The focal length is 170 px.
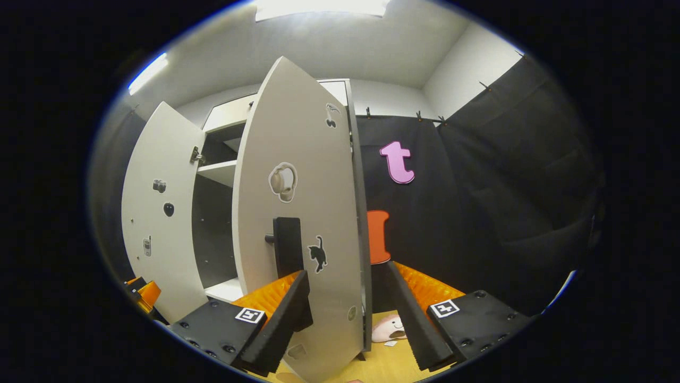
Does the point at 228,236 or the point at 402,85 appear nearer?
the point at 228,236

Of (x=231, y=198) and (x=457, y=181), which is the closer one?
(x=231, y=198)

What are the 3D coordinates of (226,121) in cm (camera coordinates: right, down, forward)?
(-38.9, -28.6, 42.6)

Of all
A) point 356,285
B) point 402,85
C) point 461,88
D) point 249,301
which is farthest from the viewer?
point 402,85

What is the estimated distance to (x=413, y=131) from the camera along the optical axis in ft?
3.275

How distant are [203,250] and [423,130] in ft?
4.610

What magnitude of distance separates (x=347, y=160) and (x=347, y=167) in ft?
0.065

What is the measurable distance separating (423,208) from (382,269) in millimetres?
443

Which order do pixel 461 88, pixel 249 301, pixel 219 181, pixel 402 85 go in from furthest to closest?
1. pixel 402 85
2. pixel 461 88
3. pixel 219 181
4. pixel 249 301

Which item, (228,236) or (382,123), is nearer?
(228,236)

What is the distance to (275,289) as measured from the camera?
4.09 inches

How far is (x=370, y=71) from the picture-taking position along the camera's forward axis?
152.6 centimetres

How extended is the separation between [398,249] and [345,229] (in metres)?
0.656

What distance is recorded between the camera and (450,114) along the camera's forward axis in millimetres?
1308

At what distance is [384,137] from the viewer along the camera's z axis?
0.971 meters

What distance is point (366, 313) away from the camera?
0.290m

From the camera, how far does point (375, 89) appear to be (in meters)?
1.583

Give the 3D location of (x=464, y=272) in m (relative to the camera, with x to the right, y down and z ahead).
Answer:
(0.766, 0.542, 0.747)

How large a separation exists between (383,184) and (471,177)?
1.854ft

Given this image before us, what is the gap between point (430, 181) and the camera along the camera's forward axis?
0.905 m

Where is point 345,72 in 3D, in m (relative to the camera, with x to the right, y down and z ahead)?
(0.059, -1.694, 1.555)

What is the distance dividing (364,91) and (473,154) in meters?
1.425

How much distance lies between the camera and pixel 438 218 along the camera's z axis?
2.801 ft
